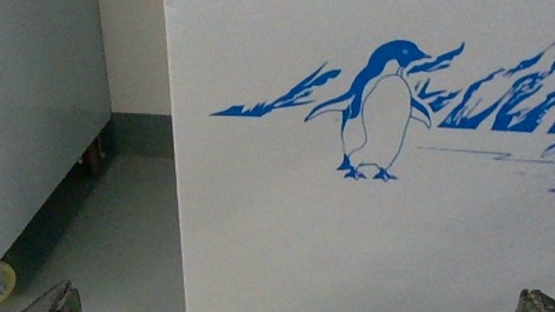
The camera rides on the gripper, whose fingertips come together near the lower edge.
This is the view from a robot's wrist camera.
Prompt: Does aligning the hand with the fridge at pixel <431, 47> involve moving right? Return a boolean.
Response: true

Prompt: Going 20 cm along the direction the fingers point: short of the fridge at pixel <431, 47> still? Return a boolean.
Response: true

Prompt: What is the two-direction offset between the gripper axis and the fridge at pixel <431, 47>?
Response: 12.9 cm right, 4.3 cm down

